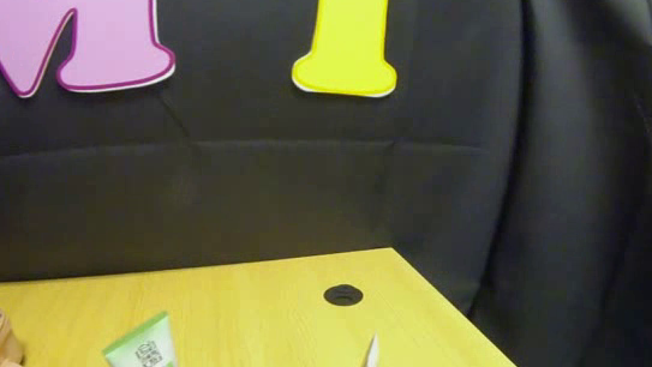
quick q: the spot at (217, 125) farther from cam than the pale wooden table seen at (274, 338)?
Yes
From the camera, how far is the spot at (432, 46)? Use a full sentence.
From the viewpoint of this photo, the spot at (432, 46) is 56.5 centimetres away.
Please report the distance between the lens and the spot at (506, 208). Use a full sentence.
The estimated depth of the spot at (506, 208) from the camera is 69.9 centimetres.
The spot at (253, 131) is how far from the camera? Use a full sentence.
Along the camera's viewing axis, the spot at (253, 131) is 51.5 centimetres out.
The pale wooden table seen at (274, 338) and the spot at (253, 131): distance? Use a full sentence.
The pale wooden table seen at (274, 338) and the spot at (253, 131) are 30.7 centimetres apart.
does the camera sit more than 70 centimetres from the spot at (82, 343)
No
